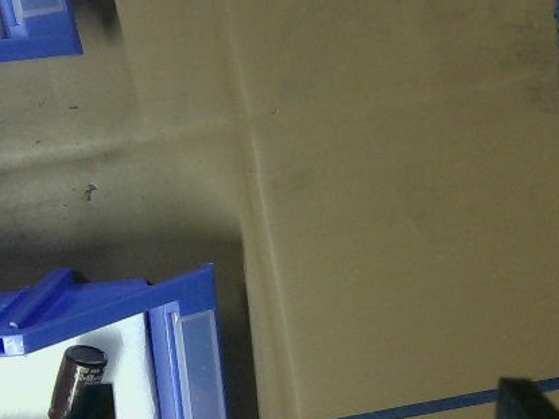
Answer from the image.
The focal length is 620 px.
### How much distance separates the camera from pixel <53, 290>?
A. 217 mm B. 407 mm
B.

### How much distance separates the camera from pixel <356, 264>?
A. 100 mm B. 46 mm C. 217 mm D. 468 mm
D.

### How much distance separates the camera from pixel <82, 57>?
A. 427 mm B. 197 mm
A.

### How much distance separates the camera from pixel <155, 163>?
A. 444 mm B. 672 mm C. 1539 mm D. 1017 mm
A.

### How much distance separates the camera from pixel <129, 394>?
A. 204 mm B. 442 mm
B.

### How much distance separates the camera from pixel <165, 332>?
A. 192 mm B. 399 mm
B.

